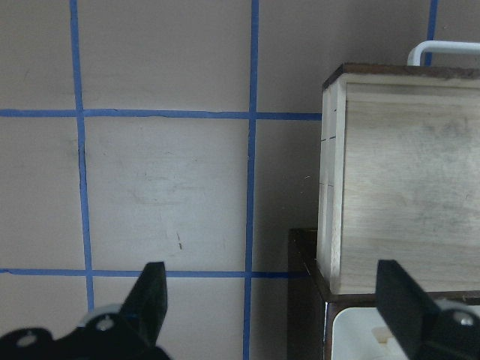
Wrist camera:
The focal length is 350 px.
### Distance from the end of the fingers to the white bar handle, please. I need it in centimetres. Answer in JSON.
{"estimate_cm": 31.0}

